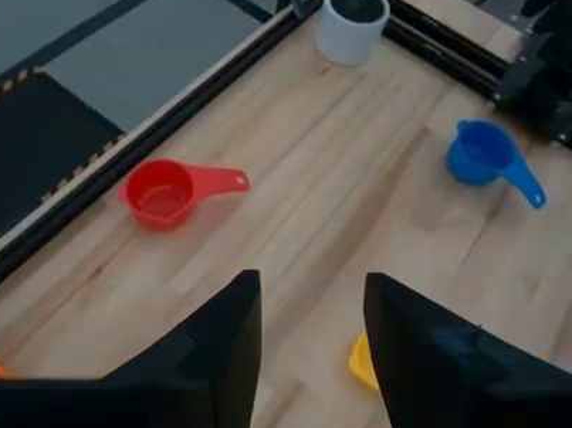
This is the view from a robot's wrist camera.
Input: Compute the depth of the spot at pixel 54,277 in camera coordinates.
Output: 48.3 centimetres.
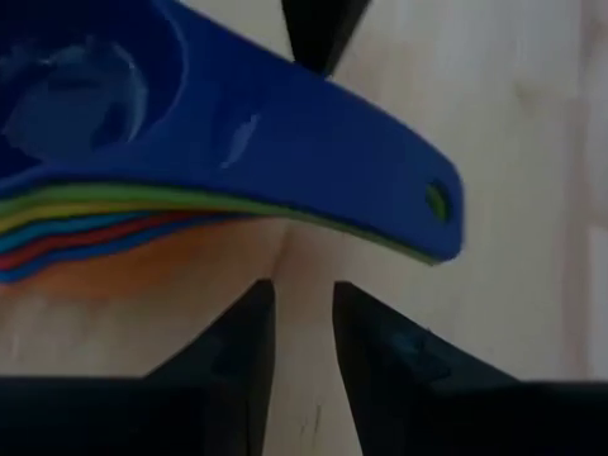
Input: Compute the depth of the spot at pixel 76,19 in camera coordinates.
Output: 9.1 centimetres.
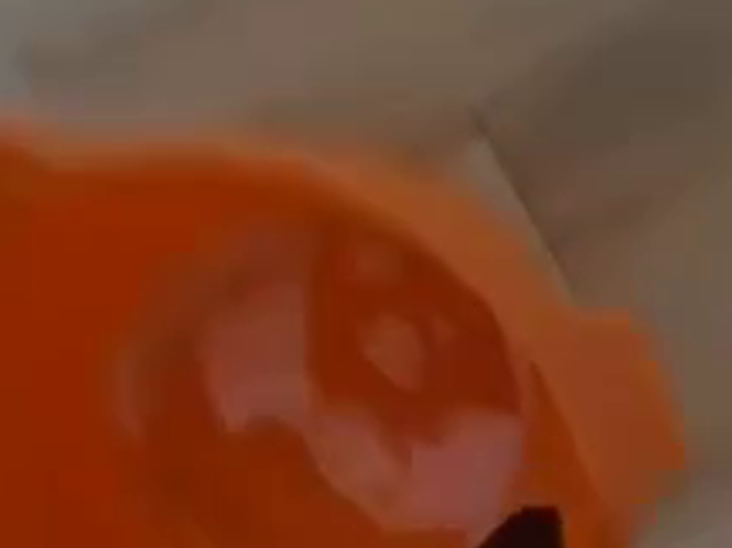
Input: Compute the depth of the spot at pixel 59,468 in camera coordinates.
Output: 16.5 centimetres.
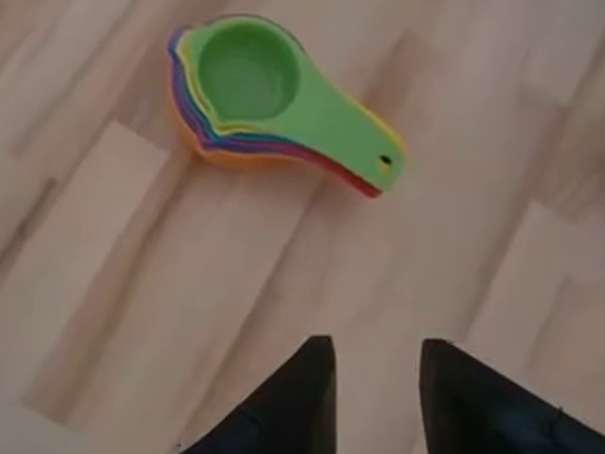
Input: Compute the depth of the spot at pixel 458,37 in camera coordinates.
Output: 43.8 centimetres.
